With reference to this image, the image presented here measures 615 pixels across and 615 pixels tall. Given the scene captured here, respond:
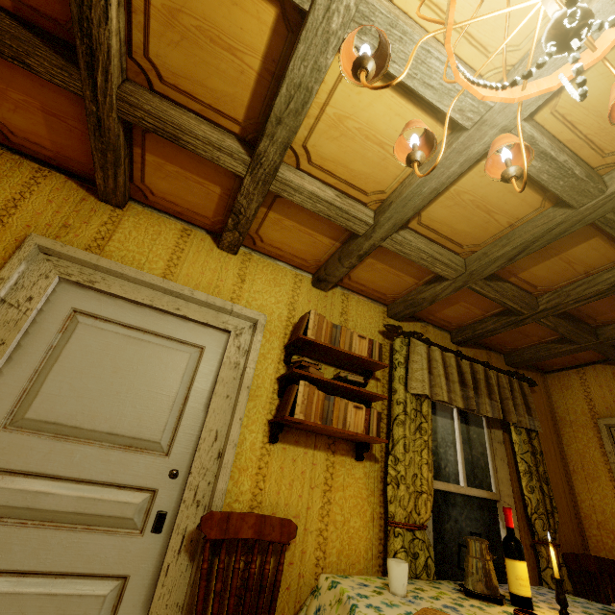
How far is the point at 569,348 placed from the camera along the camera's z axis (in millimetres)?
3025

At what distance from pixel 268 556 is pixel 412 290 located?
2.19 meters

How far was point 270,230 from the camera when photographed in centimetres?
235

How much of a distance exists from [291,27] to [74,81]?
1.08 m

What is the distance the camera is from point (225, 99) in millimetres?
1573

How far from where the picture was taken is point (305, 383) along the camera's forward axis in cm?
205

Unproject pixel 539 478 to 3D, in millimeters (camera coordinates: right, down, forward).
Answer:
(2139, 1572, 2834)

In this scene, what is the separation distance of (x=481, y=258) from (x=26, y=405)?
290 cm

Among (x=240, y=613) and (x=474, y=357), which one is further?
(x=474, y=357)

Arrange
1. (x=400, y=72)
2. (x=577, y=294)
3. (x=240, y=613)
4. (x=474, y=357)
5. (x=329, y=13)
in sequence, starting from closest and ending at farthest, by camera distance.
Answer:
(x=329, y=13), (x=400, y=72), (x=240, y=613), (x=577, y=294), (x=474, y=357)

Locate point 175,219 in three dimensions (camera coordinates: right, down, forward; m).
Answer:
(-1.02, -0.68, 2.37)

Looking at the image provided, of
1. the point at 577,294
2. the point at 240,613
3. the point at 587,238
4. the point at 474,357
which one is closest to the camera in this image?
the point at 240,613

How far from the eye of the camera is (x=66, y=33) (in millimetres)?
1419

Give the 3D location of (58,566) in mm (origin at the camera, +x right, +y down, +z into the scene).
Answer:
(-1164, 1209, 1436)

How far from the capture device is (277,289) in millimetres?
2535

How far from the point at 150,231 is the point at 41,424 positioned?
1350 millimetres

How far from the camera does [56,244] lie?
1876 mm

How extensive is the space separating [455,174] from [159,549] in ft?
8.24

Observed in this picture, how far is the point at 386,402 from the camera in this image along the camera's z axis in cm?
258

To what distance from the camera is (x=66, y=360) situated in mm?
1758

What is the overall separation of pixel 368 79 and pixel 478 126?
0.79 metres

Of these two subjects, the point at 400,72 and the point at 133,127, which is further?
the point at 133,127

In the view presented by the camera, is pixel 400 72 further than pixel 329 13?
Yes
